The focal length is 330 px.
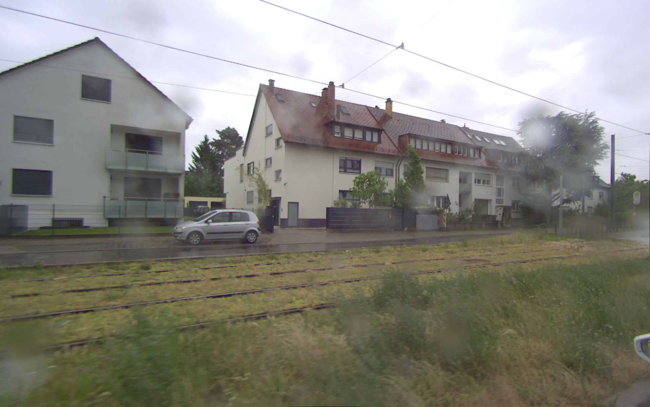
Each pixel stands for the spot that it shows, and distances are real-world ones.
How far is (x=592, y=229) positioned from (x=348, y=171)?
1792 centimetres

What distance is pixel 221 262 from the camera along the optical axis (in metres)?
9.47

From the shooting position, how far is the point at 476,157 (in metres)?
37.7

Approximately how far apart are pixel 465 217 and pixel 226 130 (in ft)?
167

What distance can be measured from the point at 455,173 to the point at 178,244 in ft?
98.6

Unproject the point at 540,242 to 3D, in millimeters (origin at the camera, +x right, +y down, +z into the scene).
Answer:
(10513, 1730, 16480)

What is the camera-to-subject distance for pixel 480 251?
41.9ft

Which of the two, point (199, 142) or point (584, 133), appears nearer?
point (584, 133)

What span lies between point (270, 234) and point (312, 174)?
33.9ft

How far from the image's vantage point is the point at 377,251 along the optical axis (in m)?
12.2

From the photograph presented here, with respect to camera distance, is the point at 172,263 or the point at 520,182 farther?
the point at 520,182

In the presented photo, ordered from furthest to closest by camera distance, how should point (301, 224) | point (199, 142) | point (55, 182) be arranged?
point (199, 142) → point (301, 224) → point (55, 182)

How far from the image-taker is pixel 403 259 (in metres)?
10.1

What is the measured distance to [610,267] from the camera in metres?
7.32

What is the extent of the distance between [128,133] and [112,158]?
109 inches

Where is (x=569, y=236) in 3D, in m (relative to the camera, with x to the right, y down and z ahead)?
(14.57, 1.77, 20.09)

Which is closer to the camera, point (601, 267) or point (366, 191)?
point (601, 267)

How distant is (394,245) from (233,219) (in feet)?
23.7

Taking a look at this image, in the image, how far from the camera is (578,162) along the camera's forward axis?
113 ft

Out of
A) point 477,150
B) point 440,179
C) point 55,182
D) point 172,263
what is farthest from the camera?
point 477,150

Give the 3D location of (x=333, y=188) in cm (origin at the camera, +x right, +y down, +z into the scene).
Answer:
(50, -144, 2809)

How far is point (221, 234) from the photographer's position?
1465cm

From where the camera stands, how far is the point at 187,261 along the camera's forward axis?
924 centimetres
